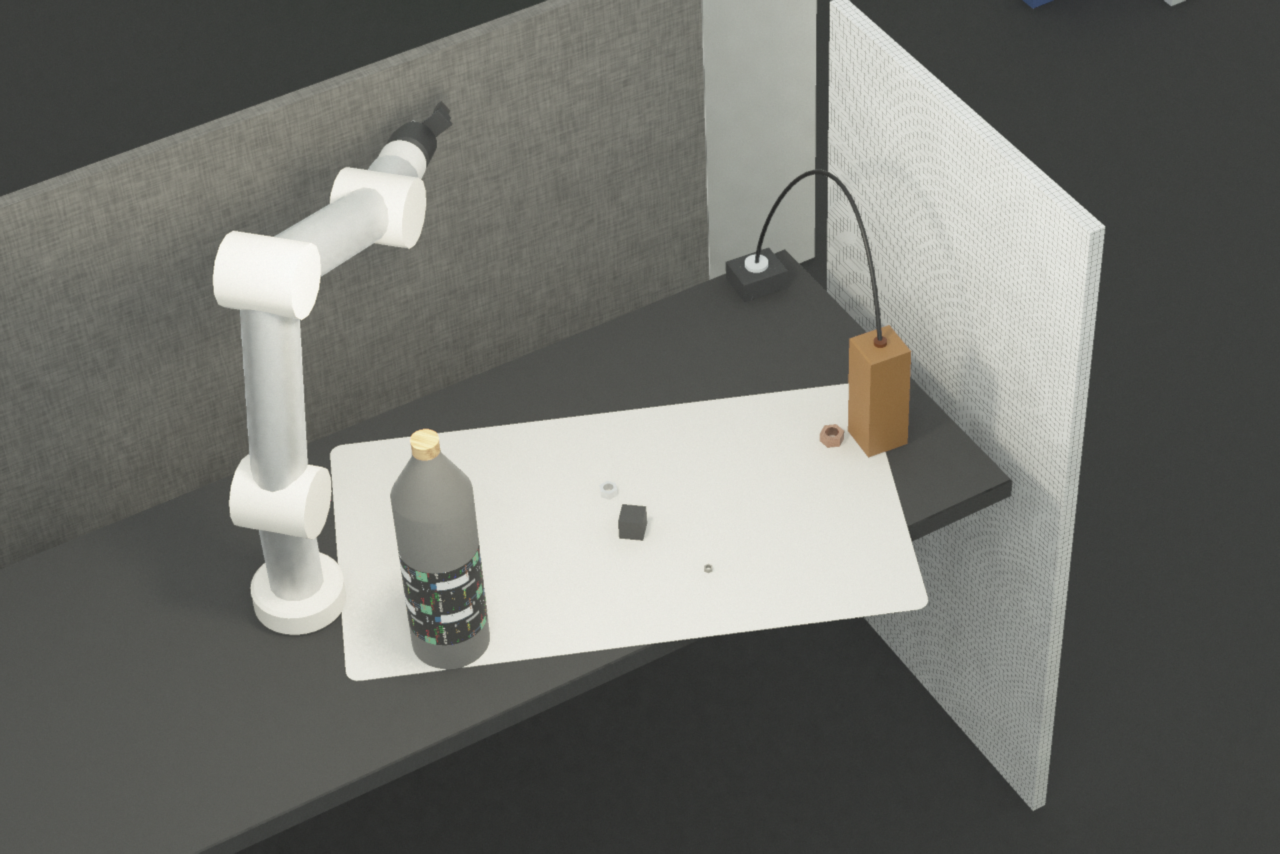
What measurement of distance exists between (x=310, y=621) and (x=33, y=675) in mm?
313

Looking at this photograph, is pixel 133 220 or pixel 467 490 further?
pixel 133 220

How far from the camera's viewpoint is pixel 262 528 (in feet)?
9.549

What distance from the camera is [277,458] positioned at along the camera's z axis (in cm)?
286.2

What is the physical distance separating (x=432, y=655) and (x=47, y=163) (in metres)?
2.093

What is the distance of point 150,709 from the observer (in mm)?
2935

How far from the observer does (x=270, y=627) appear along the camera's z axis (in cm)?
300.5

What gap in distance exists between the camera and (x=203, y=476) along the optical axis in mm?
3482

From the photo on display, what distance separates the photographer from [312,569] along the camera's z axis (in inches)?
117.20

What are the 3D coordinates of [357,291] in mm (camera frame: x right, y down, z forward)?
(-362, -174, 3425)

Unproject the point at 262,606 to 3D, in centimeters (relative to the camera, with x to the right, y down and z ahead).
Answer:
(-42.2, 20.1, 299.3)

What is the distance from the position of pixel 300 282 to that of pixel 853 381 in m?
0.717

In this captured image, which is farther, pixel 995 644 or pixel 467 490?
pixel 995 644

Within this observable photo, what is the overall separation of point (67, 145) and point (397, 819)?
1679mm

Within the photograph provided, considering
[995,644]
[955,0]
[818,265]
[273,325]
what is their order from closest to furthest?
[273,325] → [995,644] → [818,265] → [955,0]

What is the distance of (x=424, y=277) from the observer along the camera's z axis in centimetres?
347.0

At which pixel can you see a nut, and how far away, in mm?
(834, 432), 3199 mm

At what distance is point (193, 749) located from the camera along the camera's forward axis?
2.891m
